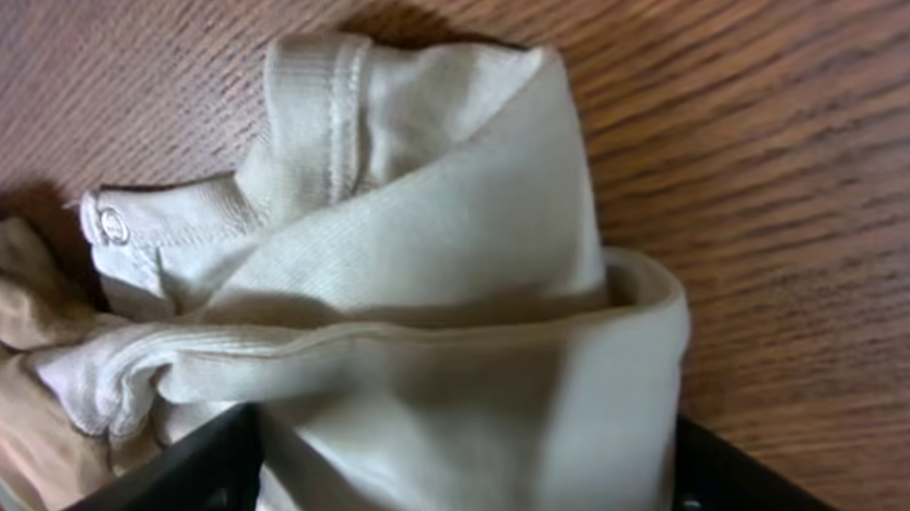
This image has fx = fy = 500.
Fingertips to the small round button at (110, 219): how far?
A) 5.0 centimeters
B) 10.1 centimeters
B
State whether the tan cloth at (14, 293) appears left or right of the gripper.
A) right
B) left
B
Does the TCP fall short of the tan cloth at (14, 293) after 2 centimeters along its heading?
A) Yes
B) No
A
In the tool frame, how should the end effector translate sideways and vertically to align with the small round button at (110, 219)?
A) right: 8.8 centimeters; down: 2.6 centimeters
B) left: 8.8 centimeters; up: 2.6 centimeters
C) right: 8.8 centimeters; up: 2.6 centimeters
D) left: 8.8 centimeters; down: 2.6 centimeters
B
